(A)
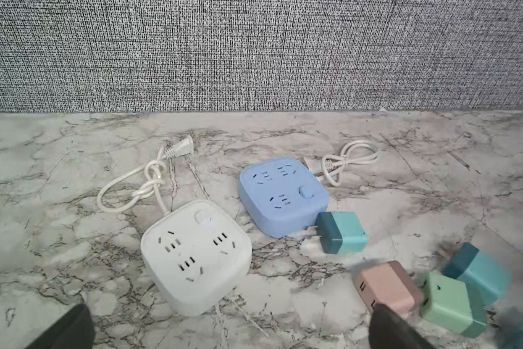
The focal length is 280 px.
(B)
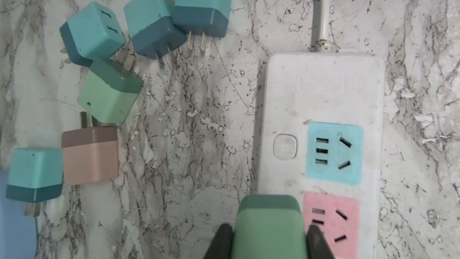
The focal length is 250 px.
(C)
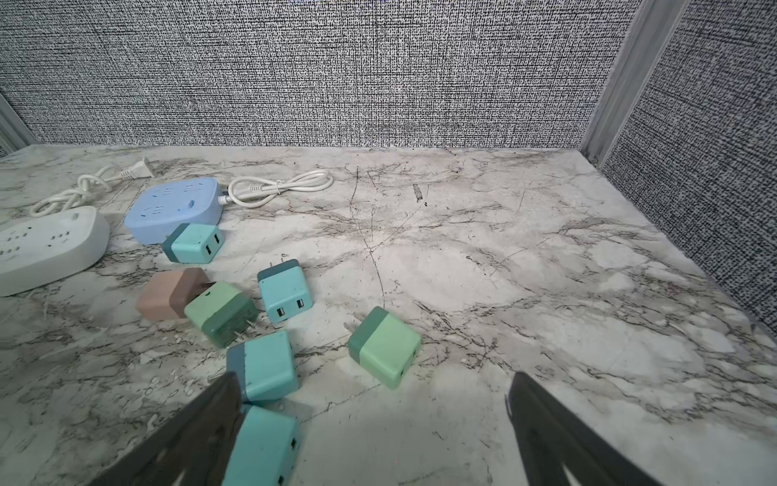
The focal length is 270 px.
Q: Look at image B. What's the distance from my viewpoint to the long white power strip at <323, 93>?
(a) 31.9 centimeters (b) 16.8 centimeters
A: b
